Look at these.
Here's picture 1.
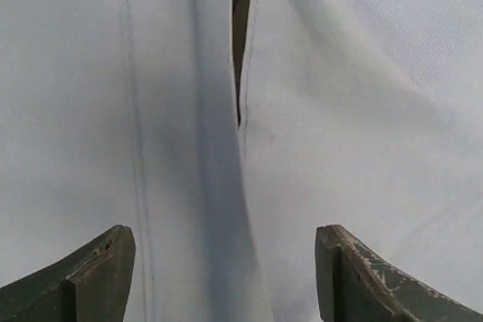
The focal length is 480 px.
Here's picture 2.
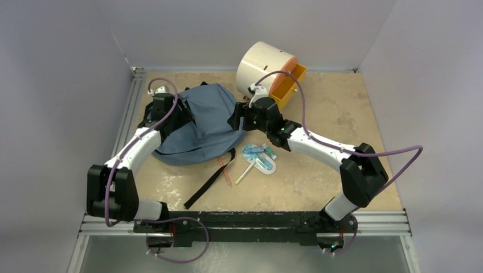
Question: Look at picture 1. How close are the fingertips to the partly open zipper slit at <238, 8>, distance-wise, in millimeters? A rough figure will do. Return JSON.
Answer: {"answer_mm": 89}

